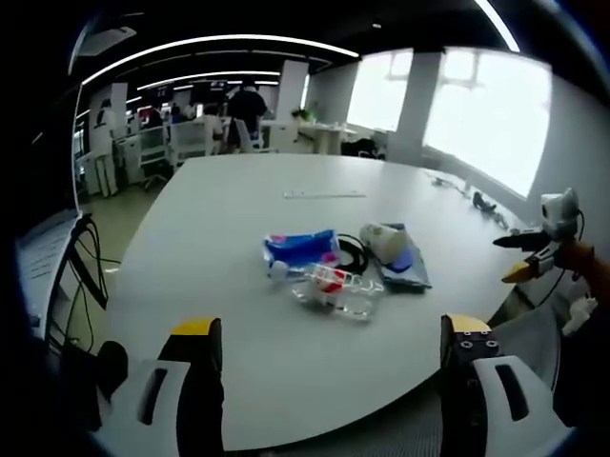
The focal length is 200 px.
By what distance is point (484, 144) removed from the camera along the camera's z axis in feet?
5.614

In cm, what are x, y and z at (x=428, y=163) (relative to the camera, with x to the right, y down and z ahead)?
(149.2, -103.1, 256.0)

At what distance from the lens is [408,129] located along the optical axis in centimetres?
273.3

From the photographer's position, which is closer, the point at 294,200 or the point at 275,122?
the point at 294,200

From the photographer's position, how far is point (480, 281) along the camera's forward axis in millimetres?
414

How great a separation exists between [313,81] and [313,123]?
371.2cm

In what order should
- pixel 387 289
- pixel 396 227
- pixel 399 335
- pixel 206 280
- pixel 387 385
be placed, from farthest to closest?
pixel 396 227 → pixel 387 289 → pixel 206 280 → pixel 399 335 → pixel 387 385

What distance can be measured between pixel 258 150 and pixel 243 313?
2.617 m

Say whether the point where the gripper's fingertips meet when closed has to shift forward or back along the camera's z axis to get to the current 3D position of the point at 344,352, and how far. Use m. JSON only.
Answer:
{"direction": "forward", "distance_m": 0.121}

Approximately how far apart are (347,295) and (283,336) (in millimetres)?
109

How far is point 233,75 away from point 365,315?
6.464 metres

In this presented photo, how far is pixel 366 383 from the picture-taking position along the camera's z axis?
0.686 feet

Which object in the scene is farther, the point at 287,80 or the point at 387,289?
the point at 287,80

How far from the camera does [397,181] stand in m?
0.984

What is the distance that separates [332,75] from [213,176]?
5647mm

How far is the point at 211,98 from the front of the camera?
7.387 feet

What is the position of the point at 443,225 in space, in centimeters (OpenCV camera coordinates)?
(42.6, -3.2, 64.7)

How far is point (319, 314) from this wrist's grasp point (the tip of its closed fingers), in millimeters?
186

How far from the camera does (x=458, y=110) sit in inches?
74.50

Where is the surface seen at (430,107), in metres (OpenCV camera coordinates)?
(1.527, -1.859, 2.250)

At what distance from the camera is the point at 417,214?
2.219 ft

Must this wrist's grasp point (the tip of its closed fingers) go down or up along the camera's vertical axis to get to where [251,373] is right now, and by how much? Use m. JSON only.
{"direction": "down", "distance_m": 0.124}

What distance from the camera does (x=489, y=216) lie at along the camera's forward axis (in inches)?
35.48

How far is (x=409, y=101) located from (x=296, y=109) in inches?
78.67

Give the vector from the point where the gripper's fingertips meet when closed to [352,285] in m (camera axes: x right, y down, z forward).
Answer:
(0.040, 0.024, 0.161)

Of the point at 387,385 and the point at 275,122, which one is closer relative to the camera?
the point at 387,385

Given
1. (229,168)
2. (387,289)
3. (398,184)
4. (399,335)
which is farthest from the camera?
(398,184)
